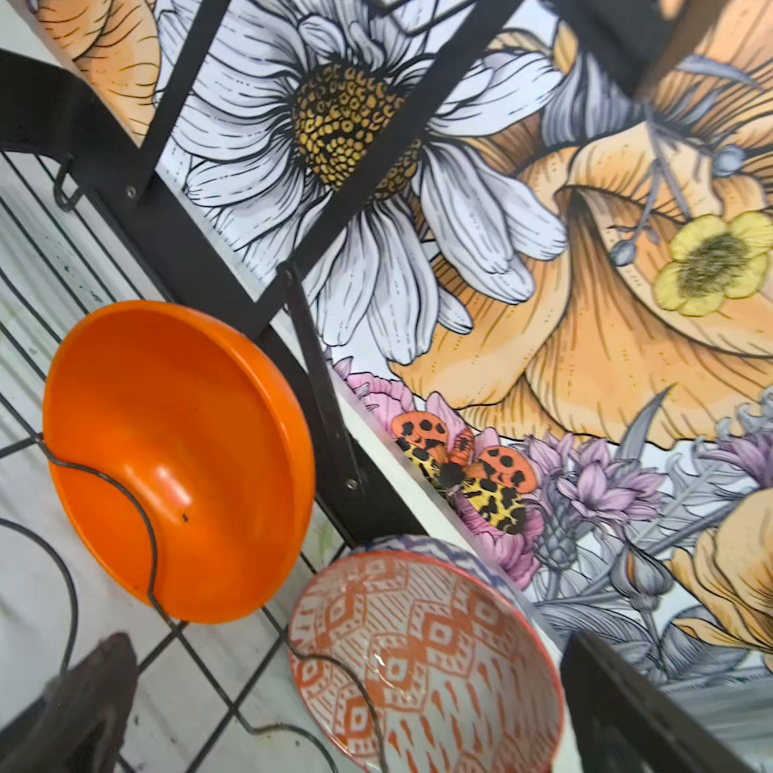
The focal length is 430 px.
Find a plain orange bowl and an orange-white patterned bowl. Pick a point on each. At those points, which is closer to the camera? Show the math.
Plain orange bowl: at (180, 462), depth: about 18.2 cm
Orange-white patterned bowl: at (428, 661), depth: about 22.1 cm
Compare the depths: 18.2 < 22.1
Answer: plain orange bowl
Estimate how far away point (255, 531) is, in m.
0.17
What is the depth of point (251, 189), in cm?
36.7
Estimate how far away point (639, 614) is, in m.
0.40
